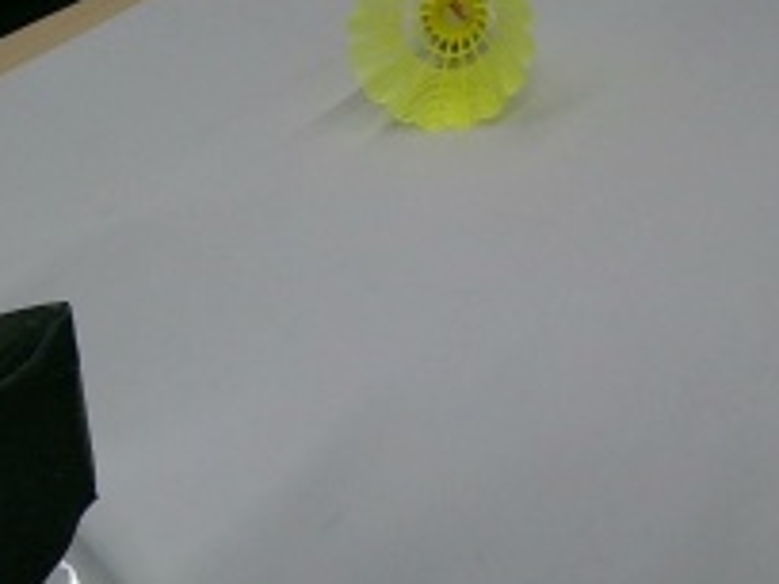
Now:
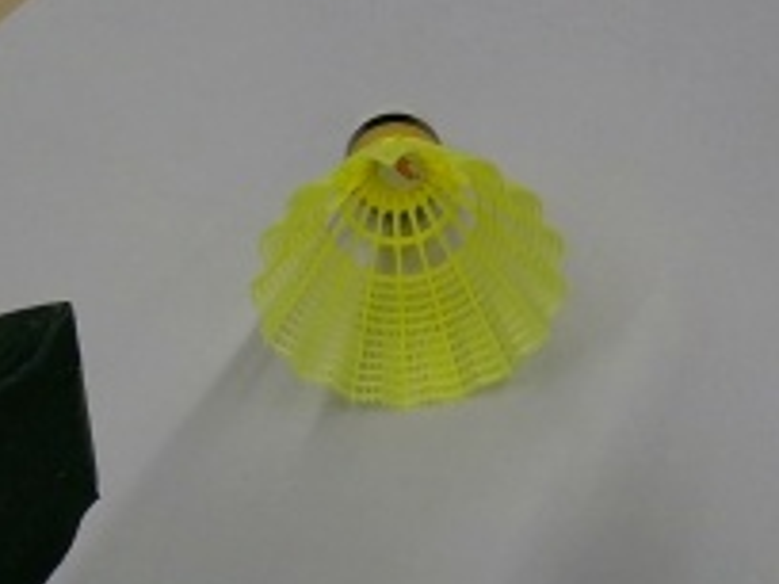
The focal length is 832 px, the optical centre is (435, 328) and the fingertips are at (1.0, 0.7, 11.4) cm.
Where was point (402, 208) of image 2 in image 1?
[455, 38]
